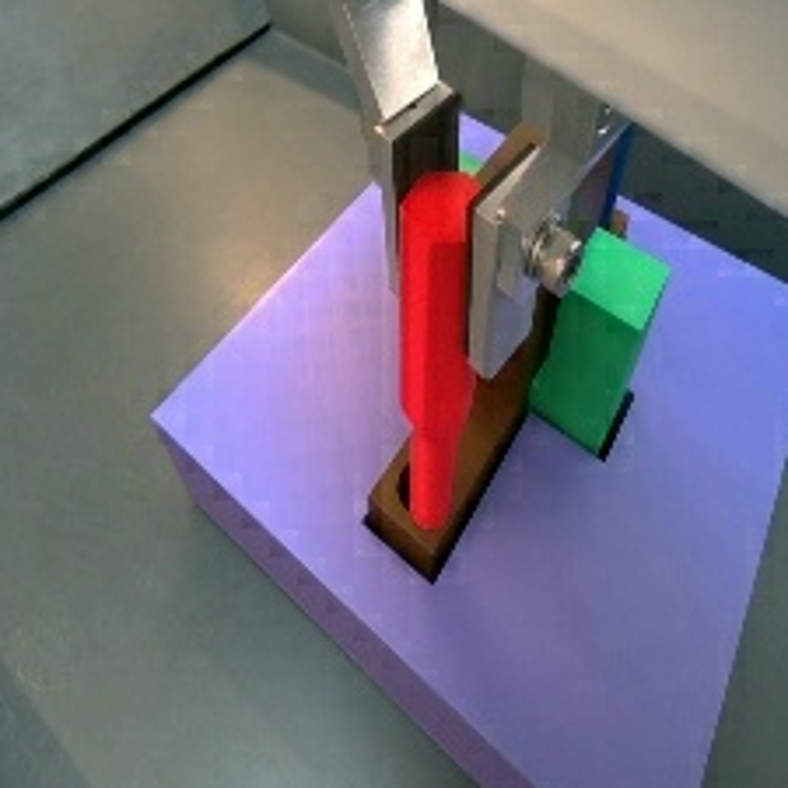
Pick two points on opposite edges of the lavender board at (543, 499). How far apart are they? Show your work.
True size ≈ 24.1 cm
Edge pixels: (373, 678), (757, 275)
Size in pixels = √((757 - 373)² + (678 - 275)²) = 557 px
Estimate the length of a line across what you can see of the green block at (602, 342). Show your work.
True size ≈ 3.0 cm
Edge pixels: (557, 326), (639, 356)
Size in pixels = √((639 - 557)² + (356 - 326)²) = 87 px
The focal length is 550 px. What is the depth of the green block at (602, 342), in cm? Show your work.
Depth = focal length · true size / size in pixels = 550 · 3.0 / 87 = 19.0 cm
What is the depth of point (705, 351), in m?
0.26
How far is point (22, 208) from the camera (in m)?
0.38
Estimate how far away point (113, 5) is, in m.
0.41
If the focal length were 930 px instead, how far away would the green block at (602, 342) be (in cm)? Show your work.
Depth = focal length · true size / size in pixels = 930 · 3.0 / 87 = 32.1 cm
